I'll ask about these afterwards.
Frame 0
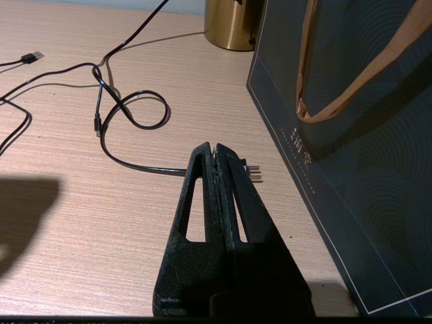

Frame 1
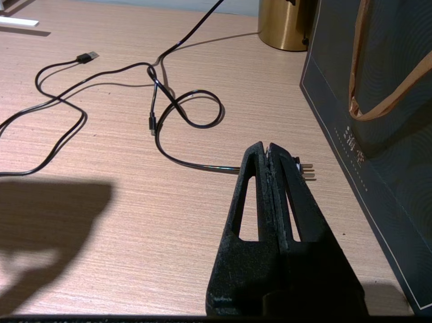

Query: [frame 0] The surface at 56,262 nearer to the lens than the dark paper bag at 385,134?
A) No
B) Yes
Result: A
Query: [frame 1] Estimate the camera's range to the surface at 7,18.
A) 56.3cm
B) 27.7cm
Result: A
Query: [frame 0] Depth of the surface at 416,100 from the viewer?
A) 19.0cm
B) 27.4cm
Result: A
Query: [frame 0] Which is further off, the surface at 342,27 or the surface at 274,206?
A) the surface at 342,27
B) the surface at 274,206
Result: B
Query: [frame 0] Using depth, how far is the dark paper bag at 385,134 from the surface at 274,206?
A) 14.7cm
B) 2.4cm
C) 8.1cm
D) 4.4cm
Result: A
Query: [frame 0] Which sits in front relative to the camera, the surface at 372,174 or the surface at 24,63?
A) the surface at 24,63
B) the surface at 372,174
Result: B
